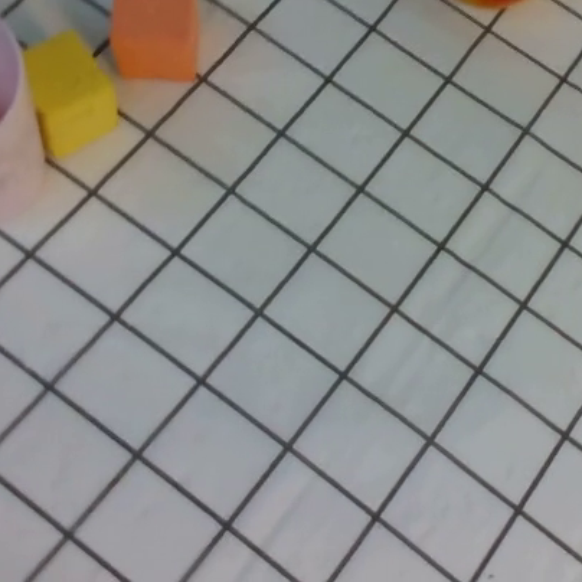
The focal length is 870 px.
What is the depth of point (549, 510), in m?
0.397
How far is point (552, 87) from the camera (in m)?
0.471
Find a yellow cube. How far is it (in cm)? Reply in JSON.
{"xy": [72, 91], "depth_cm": 39.6}
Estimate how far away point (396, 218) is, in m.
0.433
